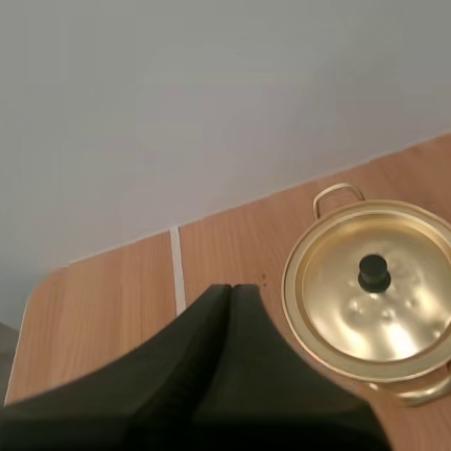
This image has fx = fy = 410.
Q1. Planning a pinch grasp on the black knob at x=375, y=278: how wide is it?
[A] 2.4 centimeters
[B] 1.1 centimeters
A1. A

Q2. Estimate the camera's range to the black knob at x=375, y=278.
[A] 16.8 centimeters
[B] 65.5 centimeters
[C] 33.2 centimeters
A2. C

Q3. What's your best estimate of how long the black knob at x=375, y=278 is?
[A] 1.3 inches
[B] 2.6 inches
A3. A

